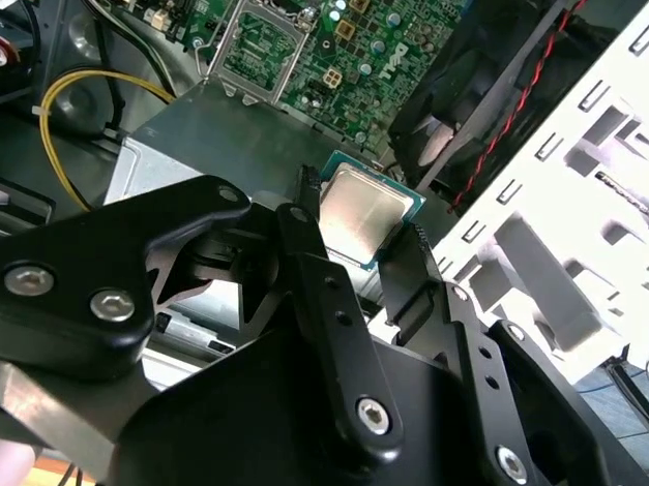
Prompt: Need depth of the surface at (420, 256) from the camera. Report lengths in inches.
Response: Approx. 5.3 inches.

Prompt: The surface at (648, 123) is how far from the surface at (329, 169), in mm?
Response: Approx. 286 millimeters.

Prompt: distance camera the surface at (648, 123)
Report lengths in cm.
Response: Approx. 29.5 centimeters.

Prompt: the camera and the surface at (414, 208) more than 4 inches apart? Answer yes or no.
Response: Yes.

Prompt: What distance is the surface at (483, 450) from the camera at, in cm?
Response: Approx. 6.8 centimeters.

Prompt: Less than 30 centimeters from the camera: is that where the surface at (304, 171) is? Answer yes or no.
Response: Yes.

